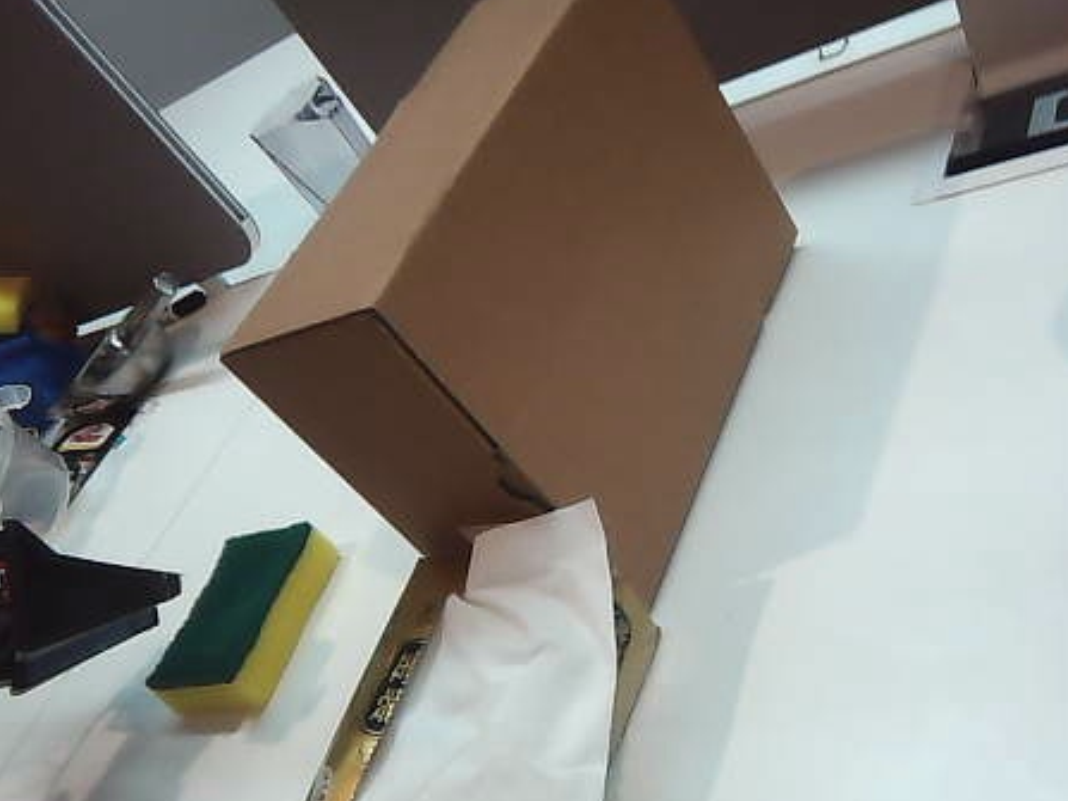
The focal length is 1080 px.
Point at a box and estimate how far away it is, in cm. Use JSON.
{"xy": [510, 328], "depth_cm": 38.0}
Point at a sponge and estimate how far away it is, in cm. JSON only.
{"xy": [223, 663], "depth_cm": 54.9}
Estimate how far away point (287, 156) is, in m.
0.912
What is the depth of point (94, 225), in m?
0.980
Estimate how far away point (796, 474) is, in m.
0.443
